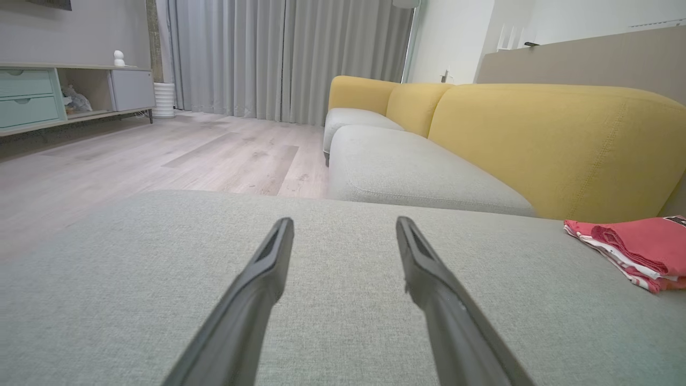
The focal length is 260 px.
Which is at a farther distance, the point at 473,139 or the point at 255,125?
the point at 255,125

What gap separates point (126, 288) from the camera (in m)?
0.230

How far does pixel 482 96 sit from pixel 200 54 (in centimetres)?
336.1

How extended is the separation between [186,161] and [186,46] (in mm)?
2353

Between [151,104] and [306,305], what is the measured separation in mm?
2949

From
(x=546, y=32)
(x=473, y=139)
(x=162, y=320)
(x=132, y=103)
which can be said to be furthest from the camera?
(x=132, y=103)

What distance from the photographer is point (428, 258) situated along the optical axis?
82 mm

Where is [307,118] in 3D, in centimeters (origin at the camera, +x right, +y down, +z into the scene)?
(-46.5, -114.8, 348.7)

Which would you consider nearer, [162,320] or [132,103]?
[162,320]

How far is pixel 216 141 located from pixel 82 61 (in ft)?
3.933

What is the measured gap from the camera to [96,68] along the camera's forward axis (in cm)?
176.1

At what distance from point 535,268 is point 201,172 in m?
1.586

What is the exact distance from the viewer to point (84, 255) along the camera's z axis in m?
0.267

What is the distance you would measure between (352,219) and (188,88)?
3773 mm

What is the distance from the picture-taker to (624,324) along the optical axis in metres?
0.253

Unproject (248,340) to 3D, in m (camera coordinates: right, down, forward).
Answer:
(-0.022, 0.033, 0.062)

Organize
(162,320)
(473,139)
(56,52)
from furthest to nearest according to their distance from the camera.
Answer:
(56,52), (473,139), (162,320)

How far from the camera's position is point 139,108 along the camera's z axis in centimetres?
222.9

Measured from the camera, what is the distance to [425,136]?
1.701 metres

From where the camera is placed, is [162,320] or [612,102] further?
[612,102]

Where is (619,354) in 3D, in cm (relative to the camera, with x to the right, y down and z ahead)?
(25.2, 13.7, 22.0)

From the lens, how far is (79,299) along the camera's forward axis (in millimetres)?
215

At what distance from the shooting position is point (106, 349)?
0.588 feet
